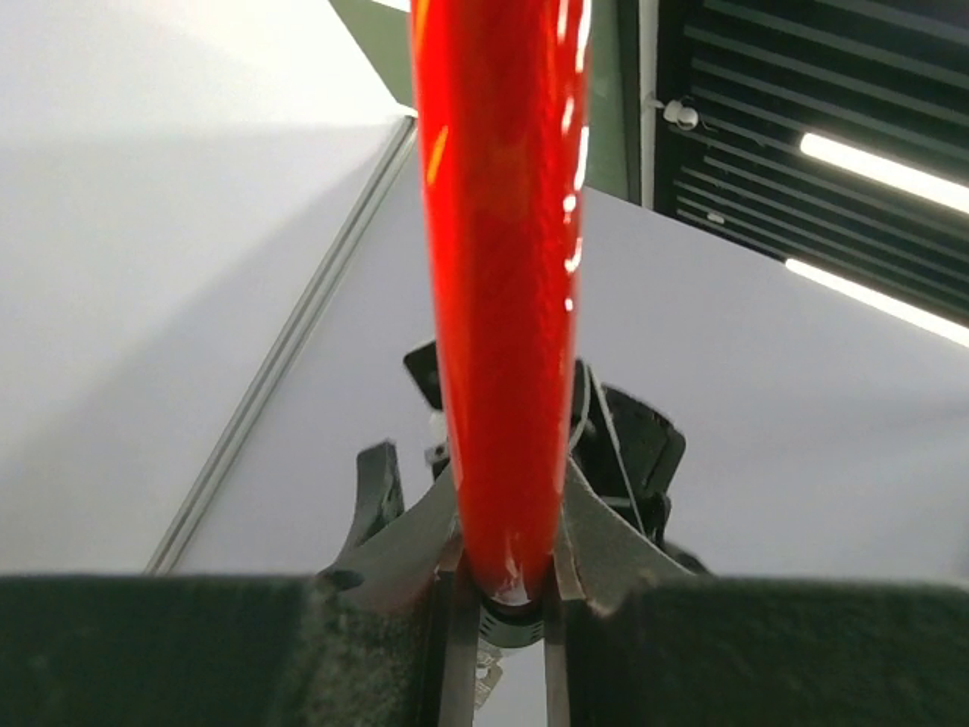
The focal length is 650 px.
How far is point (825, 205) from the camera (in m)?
2.788
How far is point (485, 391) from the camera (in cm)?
6.6
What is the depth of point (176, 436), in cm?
92.9
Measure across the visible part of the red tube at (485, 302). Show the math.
Physical size ≈ 1.3 cm
Edge pixels: (435, 302), (576, 302)
Apparent size = 576 - 435 = 141 px
